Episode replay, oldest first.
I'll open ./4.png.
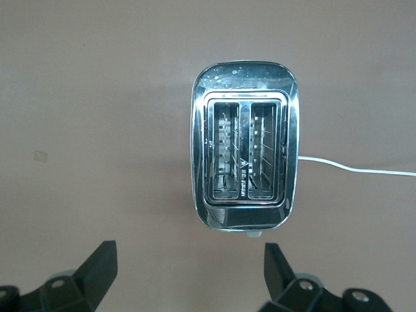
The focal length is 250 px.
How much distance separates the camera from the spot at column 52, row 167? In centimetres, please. 55.5 cm
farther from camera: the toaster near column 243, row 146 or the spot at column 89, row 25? The spot at column 89, row 25
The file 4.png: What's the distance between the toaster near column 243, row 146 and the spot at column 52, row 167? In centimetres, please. 44.6 cm
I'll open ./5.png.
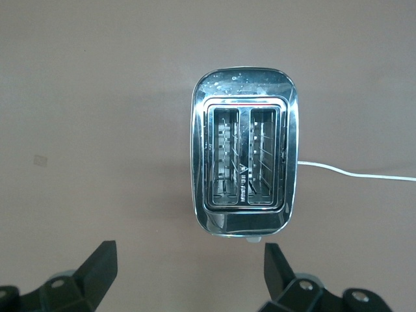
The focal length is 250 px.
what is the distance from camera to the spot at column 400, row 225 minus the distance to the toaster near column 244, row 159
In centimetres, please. 19.1 cm
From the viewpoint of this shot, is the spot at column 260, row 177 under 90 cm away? Yes
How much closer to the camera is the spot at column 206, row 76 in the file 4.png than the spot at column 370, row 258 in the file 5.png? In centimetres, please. 22.0 cm
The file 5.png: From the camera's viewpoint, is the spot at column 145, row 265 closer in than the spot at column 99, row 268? No
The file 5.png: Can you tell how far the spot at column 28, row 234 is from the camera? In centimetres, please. 57.6 cm
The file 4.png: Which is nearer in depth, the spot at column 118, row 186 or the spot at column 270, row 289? The spot at column 270, row 289
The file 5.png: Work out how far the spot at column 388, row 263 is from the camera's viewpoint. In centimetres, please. 56.8 cm
